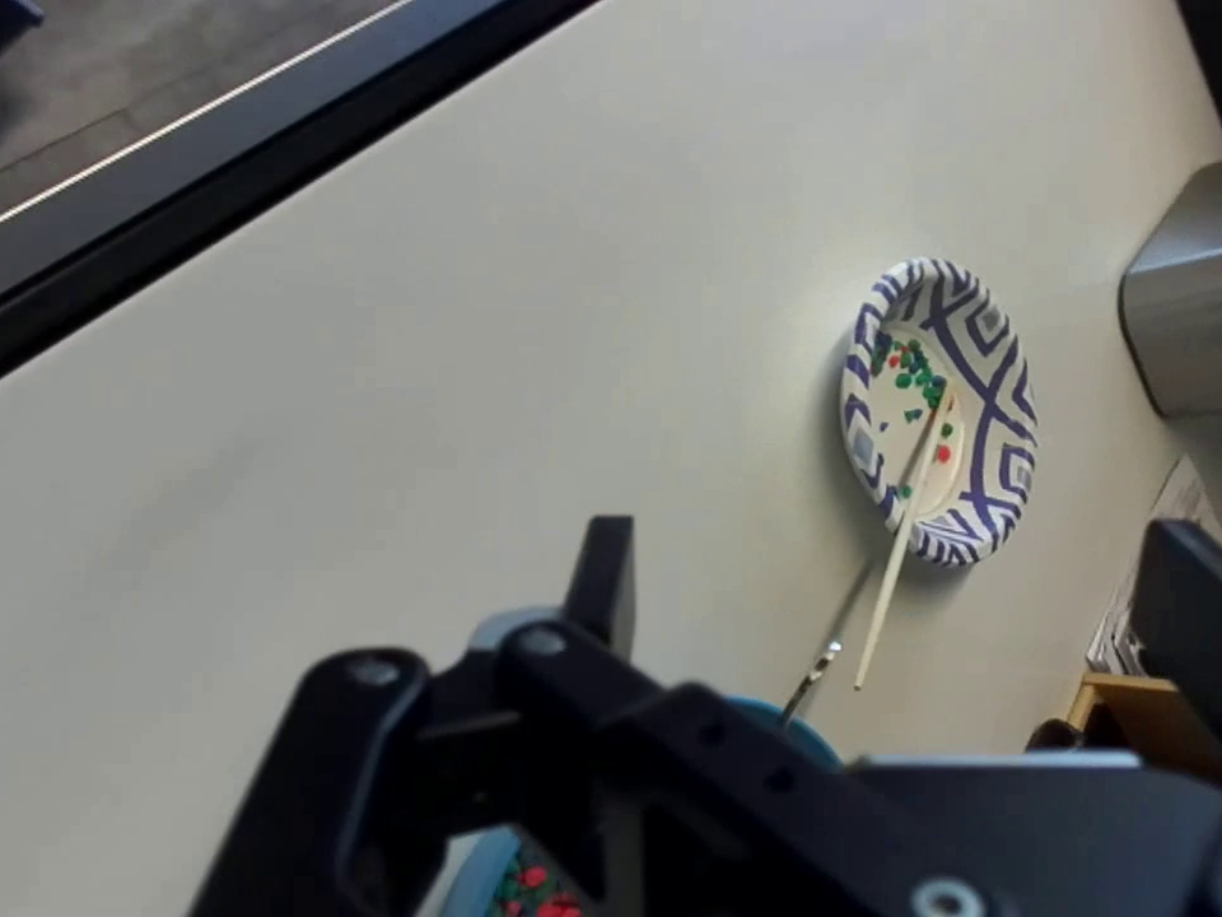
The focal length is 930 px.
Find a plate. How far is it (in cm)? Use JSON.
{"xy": [936, 348], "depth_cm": 49.6}
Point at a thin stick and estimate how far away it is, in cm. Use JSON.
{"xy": [924, 450], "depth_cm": 48.1}
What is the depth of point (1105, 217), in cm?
64.7
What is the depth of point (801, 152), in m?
0.447
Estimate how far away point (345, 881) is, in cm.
7.9
